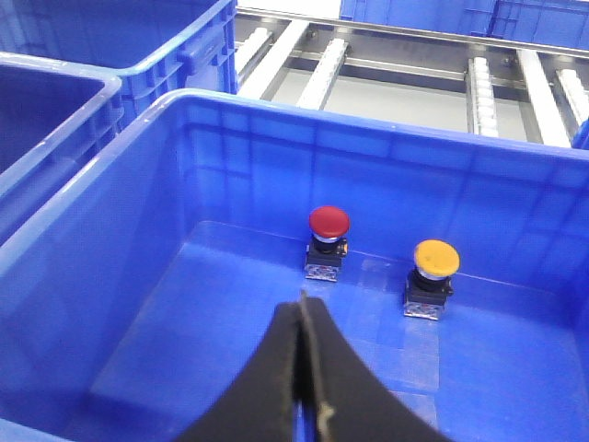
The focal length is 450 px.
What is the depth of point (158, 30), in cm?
73.1
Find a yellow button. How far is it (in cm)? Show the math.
Position in the image: (434, 257)
Opposite edges: (414, 259), (459, 259)
Apparent span = 459 - 414 = 45 px
Actual span ~ 3.9 cm
Depth = focal length * actual span / apparent span = 450 * 3.9 / 45 = 39.0 cm
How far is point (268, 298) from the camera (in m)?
0.453
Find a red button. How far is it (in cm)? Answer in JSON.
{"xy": [329, 222], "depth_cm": 42.5}
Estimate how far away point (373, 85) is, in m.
1.009
